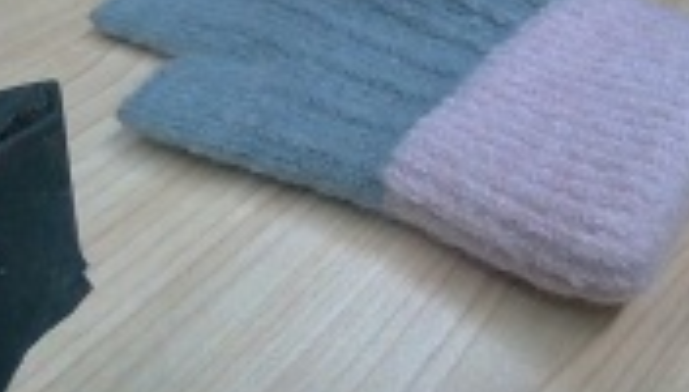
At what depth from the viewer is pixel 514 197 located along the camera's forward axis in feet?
0.501

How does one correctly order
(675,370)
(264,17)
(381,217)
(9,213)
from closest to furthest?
(9,213) < (675,370) < (381,217) < (264,17)

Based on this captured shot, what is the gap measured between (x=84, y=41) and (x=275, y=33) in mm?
56

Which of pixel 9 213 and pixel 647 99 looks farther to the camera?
pixel 647 99

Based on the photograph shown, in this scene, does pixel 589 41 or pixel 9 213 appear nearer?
pixel 9 213

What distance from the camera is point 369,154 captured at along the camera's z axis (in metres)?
0.168

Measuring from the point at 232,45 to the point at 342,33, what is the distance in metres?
0.026

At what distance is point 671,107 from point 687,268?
30 mm

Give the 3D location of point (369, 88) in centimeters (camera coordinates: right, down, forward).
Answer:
(0.6, -2.3, 18.2)

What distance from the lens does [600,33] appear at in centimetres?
17.7

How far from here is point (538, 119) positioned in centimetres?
16.3

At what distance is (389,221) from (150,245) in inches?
1.87

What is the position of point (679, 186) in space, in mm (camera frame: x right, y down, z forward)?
(58, -2, 144)

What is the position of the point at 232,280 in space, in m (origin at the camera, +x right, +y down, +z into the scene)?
(-0.021, 0.015, 0.165)

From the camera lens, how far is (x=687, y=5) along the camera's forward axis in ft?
0.696

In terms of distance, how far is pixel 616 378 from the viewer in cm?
14.3

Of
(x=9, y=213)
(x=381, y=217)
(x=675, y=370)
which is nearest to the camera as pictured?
(x=9, y=213)

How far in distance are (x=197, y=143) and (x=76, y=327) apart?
0.044 meters

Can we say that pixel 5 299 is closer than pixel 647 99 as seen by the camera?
Yes

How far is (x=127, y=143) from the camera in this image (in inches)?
7.66

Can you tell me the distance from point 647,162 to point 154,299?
9.3cm

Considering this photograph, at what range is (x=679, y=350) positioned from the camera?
145 millimetres

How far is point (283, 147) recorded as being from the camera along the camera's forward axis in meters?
0.175
